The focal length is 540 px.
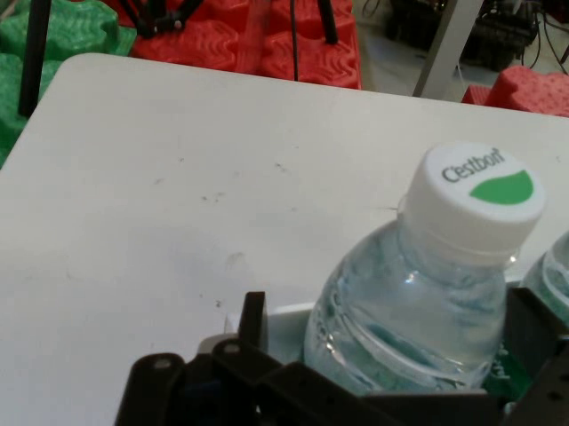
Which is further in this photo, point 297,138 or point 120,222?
point 297,138

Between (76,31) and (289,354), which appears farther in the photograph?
(76,31)

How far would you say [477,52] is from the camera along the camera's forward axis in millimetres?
1730

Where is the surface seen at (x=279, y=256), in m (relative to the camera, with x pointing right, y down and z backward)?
(-0.004, 0.029, -0.355)

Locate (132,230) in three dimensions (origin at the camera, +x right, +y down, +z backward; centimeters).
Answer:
(-9.9, 1.1, -35.3)

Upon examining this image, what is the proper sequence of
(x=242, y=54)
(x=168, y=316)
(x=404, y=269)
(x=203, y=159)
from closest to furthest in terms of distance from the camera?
(x=404, y=269), (x=168, y=316), (x=203, y=159), (x=242, y=54)

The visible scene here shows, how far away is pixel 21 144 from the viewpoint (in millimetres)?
395

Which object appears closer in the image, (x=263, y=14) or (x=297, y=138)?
(x=297, y=138)

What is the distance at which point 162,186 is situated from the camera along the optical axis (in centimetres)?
38.5

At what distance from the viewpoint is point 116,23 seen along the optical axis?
0.660m

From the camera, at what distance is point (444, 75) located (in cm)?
110.6

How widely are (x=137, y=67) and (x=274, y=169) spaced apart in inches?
6.81

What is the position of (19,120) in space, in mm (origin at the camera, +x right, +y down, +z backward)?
(-245, -86, -500)

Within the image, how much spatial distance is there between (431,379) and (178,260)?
21.7 cm

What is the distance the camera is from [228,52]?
0.639 meters

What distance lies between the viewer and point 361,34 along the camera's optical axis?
177.9 cm

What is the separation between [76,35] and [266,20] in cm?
27.8

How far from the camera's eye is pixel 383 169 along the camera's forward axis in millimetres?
437

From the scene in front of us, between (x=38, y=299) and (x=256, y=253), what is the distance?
0.131 metres

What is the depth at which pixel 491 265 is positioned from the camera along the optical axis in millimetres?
138

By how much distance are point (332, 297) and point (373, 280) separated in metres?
0.021

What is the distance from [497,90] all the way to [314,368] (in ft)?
1.978

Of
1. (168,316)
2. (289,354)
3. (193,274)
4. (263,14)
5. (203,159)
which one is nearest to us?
(289,354)
